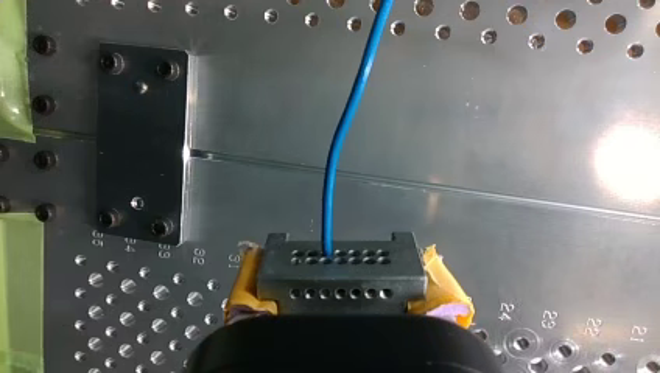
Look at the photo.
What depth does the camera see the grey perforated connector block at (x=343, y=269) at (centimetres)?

12 centimetres

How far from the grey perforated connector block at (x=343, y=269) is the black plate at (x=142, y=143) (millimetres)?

168 millimetres

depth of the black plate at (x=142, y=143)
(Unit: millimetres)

242 millimetres

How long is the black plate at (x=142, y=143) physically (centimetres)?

10 centimetres

